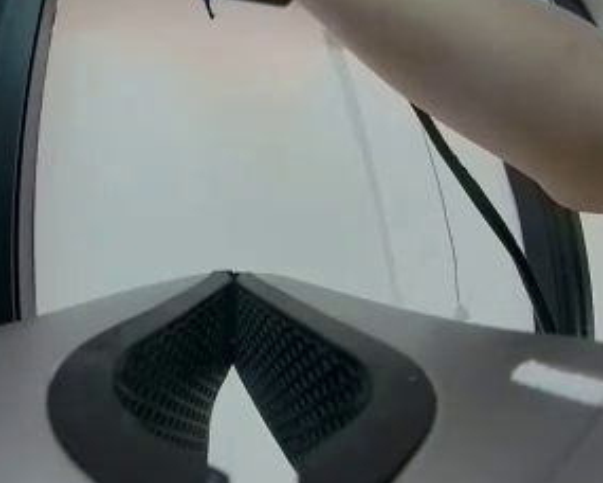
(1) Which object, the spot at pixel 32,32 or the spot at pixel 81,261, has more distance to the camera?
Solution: the spot at pixel 81,261
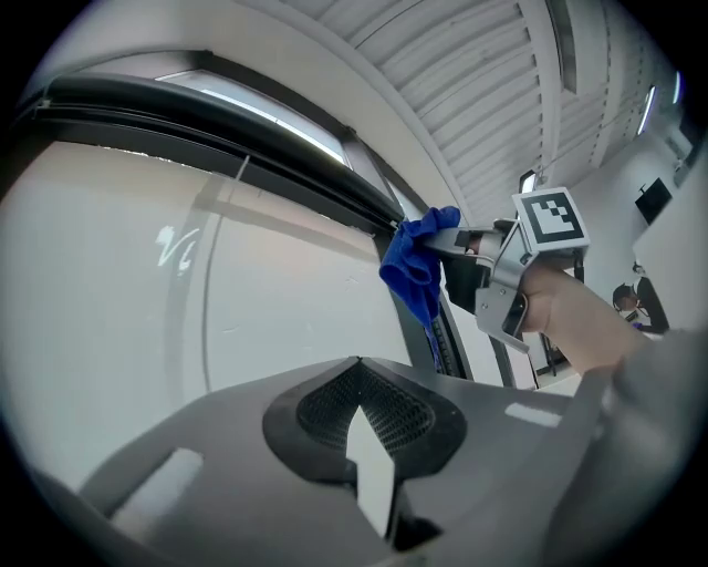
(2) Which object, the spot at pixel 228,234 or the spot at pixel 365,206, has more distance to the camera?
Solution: the spot at pixel 365,206
